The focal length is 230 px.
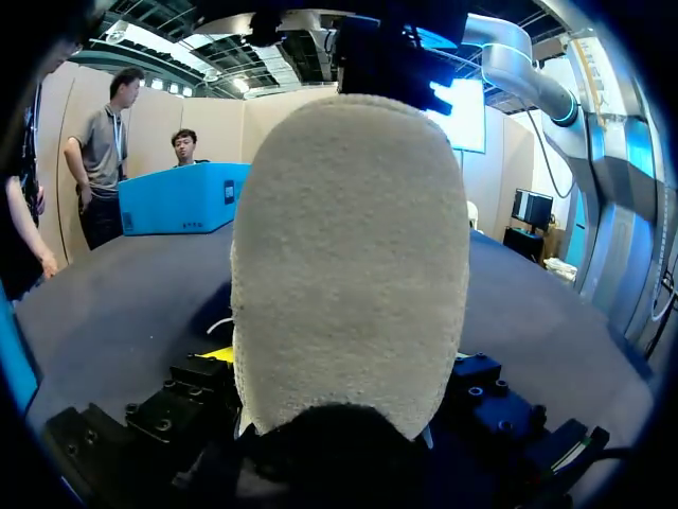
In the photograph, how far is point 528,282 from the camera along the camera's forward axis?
0.241 metres

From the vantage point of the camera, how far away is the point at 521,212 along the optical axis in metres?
1.844

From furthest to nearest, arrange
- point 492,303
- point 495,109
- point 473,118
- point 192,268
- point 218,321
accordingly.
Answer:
point 495,109, point 473,118, point 192,268, point 492,303, point 218,321

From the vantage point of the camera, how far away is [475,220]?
1425mm

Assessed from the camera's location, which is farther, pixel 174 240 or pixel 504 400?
pixel 174 240

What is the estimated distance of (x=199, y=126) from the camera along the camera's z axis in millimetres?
1840

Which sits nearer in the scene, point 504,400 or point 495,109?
point 504,400

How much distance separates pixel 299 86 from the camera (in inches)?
149.67

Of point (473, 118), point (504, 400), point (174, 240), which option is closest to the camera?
point (504, 400)

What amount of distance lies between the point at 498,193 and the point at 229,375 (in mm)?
2747

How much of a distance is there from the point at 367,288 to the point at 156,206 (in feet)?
1.706

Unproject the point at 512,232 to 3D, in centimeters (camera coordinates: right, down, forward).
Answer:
(186.7, -28.8, 183.4)

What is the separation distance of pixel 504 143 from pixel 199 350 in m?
2.887

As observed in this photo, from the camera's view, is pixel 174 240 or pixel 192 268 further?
pixel 174 240

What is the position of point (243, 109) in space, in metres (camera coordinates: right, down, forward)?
(-1.158, -1.860, 2.146)

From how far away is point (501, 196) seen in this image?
6.415ft

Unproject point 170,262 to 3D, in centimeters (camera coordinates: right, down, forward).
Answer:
(-23.7, 0.4, 25.5)

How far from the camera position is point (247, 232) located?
46 mm

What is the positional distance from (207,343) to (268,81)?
553.2 centimetres

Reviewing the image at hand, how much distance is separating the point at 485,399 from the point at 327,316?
63 millimetres

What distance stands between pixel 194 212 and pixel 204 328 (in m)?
0.323

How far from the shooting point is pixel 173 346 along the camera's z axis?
0.122 metres

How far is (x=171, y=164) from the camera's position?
1758 mm
